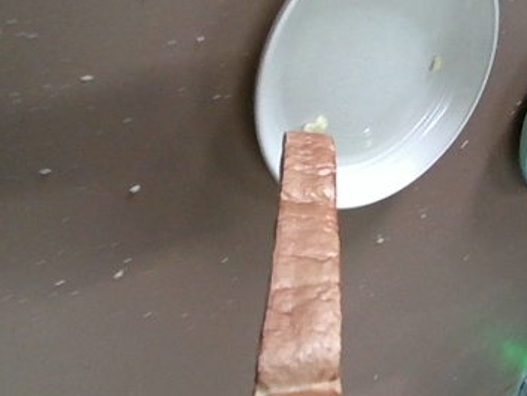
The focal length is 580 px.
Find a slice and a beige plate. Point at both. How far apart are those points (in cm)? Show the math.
Slice: pixel (303, 325), depth ≈ 13.3 cm
Beige plate: pixel (378, 56), depth ≈ 40.0 cm
Gap in the image plane ≈ 13.9 cm
Depth gap = 40.0 - 13.3 = 26.7 cm
Distance = √(gap in the image plane² + depth gap²) = √(13.9² + 26.7²) = 30.1 cm
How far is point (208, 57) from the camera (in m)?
0.331
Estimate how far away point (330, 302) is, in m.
0.140
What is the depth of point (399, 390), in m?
0.720
